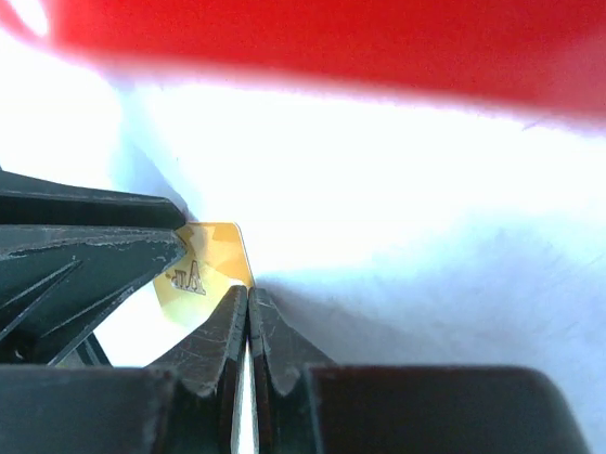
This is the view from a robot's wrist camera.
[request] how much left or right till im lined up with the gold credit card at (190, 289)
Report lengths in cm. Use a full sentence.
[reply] The left-right offset of the gold credit card at (190, 289) with respect to the end effector is 2.6 centimetres to the left.
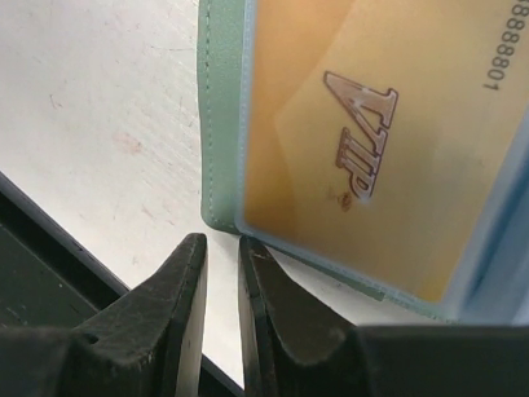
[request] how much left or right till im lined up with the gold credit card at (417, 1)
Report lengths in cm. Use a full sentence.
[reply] The left-right offset of the gold credit card at (417, 1) with respect to the end effector is 3.6 centimetres to the right.
